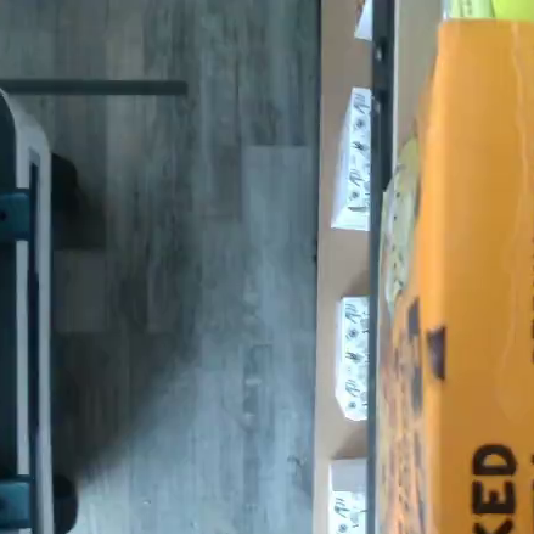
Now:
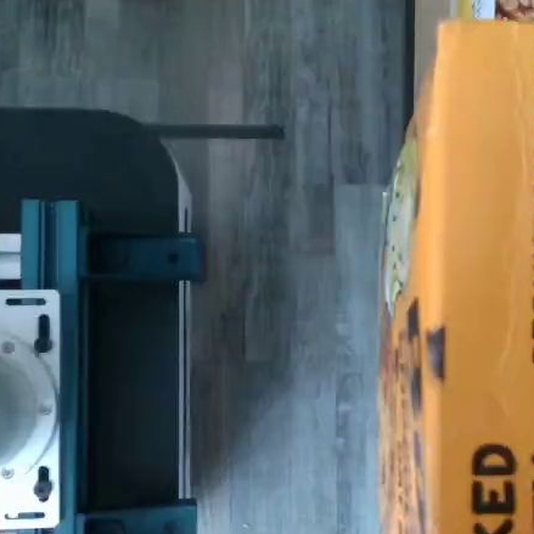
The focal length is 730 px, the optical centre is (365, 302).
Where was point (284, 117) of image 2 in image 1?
[187, 72]
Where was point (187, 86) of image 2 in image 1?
[84, 39]
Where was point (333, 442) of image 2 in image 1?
[241, 416]
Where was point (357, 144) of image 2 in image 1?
[267, 101]
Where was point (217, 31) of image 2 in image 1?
out of view
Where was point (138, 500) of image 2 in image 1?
out of view
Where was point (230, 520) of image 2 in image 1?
[130, 497]
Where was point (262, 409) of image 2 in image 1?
[164, 382]
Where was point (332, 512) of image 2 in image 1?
[239, 489]
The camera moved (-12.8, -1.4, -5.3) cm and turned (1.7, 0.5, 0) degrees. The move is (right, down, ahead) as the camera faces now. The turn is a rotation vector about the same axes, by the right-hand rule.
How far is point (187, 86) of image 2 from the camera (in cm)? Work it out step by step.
Same point in image 1: (84, 39)
Lens distortion: small
Without the rotation = (84, 39) rotated by (-1.7, -0.5, 0) degrees = (80, 62)
Disparity in x = 80 - 187 = -107 px
Pixels from centre = 80 - 365 = -285 px
Depth = (focal length * move right - pixels from centre * move ahead) / disparity = (730 * (-12.8) - (-285) * (-5.3)) / (-107) = (-9344 - 1510.5) / (-107) = -10854.5 / (-107) = 101.4 cm
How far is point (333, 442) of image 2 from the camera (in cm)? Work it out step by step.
Same point in image 1: (241, 416)
Lens distortion: small
Without the rotation = (241, 416) rotated by (-1.7, -0.5, 0) degrees = (234, 438)
Disparity in x = 234 - 333 = -99 px
Pixels from centre = 234 - 365 = -131 px
Depth = (focal length * move right - pixels from centre * move ahead) / disparity = (730 * (-12.8) - (-131) * (-5.3)) / (-99) = (-9344 - 694.3) / (-99) = -10038.3 / (-99) = 101.4 cm
